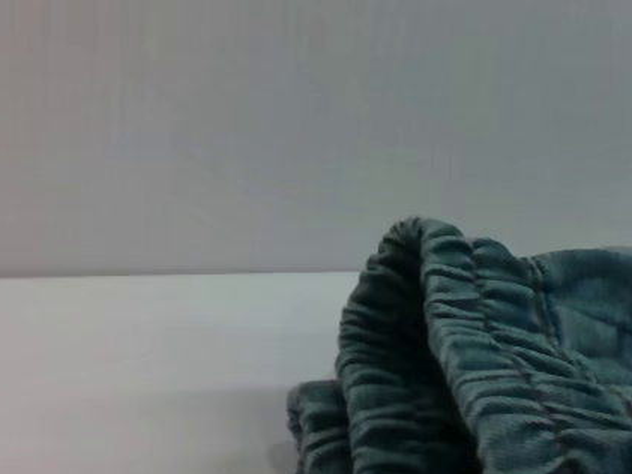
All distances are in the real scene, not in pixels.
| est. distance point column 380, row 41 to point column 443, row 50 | 3 centimetres |
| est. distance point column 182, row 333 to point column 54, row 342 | 4 centimetres |
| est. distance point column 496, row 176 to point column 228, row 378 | 15 centimetres |
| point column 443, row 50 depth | 37 centimetres |
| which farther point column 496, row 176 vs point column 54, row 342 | Point column 496, row 176 |
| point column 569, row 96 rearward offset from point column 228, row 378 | 7 centimetres |
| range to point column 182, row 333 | 35 centimetres |
